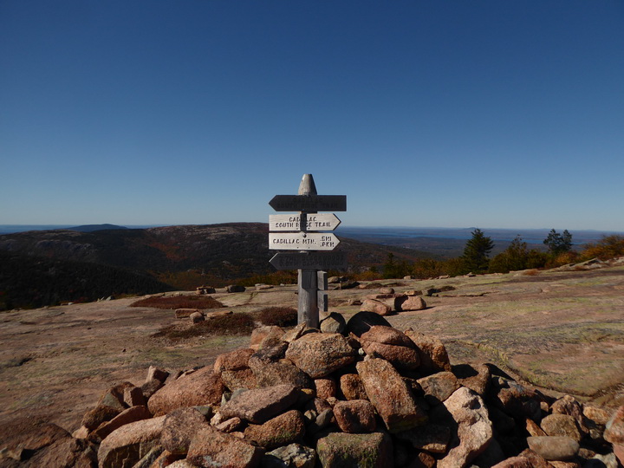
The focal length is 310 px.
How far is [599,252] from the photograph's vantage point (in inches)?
1077

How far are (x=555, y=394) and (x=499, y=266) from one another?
1218 inches

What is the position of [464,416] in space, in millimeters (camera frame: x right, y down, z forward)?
(2076, 2490, 4234)

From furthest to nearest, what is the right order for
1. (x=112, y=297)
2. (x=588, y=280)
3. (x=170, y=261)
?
(x=170, y=261) → (x=112, y=297) → (x=588, y=280)

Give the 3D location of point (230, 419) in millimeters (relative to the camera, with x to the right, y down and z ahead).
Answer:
(-1045, 2371, 3957)

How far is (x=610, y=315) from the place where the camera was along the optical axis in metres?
9.72

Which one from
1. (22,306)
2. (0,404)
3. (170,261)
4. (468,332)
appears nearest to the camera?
(0,404)

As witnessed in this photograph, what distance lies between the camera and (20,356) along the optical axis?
9.48m

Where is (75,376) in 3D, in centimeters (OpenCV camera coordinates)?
(-593, 358, 779)

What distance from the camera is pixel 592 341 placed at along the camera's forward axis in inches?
307

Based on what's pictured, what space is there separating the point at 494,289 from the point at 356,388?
47.7ft

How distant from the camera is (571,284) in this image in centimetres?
1523

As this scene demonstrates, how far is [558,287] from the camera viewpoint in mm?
14742

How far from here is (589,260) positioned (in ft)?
82.2

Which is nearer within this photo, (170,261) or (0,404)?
(0,404)

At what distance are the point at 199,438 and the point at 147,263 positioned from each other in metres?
79.9

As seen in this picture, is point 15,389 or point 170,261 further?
point 170,261

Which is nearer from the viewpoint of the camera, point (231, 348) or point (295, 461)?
point (295, 461)

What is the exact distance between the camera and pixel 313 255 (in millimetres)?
6719

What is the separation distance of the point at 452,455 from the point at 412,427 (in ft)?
1.79

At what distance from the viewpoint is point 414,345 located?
17.2 feet

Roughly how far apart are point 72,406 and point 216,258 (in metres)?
68.5

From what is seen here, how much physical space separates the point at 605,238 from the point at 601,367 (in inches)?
1345
